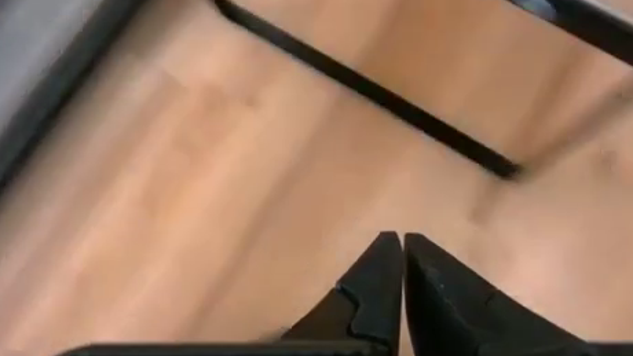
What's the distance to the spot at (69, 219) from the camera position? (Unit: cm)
Close to 28.1 cm.
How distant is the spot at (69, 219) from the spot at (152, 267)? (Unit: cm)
~6.2 cm
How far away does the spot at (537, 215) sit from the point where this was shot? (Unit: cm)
Roughly 22.7 cm from the viewpoint.
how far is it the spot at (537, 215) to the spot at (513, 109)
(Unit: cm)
Roughly 6.0 cm in a straight line.
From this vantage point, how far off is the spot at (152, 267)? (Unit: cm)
26.4 cm, roughly.
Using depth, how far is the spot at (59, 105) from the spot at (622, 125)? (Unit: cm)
Just about 32.8 cm.
